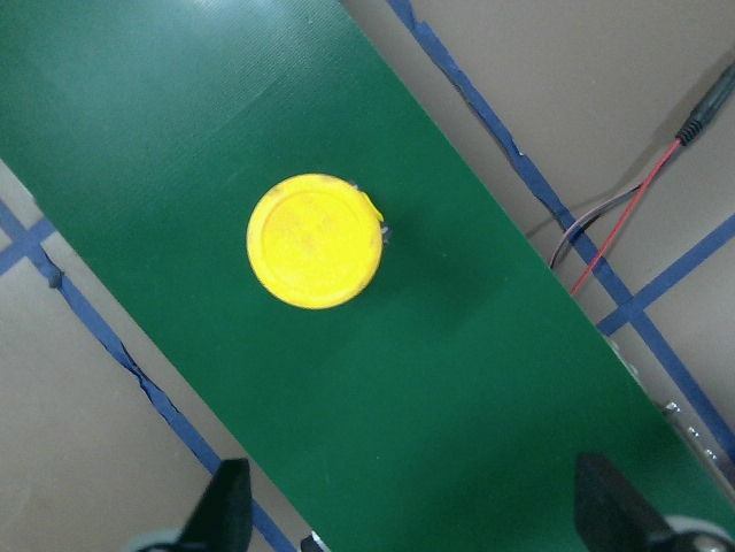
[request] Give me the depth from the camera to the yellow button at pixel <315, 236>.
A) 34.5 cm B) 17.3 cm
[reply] B)
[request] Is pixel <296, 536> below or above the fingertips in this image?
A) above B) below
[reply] B)
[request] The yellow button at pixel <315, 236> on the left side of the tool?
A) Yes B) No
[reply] A)
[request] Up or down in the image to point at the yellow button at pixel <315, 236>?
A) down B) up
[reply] B)
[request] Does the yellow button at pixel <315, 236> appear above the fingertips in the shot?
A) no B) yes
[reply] B)
